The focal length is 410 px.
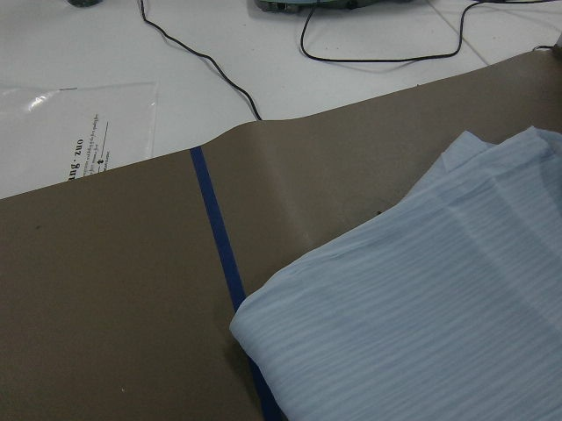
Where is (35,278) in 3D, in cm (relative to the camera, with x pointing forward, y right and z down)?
(29.7, -17.9, 4.8)

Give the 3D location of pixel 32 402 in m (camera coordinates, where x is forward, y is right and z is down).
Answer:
(0.252, -0.155, 0.118)

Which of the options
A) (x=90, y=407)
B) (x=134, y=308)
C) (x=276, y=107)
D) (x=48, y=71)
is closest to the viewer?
(x=90, y=407)

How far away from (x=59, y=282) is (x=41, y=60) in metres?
0.454

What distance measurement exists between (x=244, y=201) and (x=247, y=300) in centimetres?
9.2

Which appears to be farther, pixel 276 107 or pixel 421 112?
pixel 276 107

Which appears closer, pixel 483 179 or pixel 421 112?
pixel 483 179

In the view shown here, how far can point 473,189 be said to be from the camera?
0.321m

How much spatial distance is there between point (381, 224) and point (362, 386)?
0.366ft

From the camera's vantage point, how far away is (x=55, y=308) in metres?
0.284

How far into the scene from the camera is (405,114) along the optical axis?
369 mm

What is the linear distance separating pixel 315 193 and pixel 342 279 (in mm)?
77

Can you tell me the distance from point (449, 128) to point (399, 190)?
0.271 feet

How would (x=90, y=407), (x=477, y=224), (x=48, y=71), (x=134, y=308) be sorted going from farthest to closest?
1. (x=48, y=71)
2. (x=477, y=224)
3. (x=134, y=308)
4. (x=90, y=407)

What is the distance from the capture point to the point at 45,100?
55.0 cm

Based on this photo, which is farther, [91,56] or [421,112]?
[91,56]

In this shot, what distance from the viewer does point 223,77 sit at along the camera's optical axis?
0.563 meters

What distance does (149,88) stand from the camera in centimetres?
55.7

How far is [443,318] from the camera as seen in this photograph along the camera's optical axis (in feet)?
0.882

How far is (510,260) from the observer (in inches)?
11.40

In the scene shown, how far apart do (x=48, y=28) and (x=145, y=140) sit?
31.8 cm

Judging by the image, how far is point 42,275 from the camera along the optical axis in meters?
0.298

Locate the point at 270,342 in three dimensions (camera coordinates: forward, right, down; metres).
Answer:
(0.252, -0.007, 0.080)
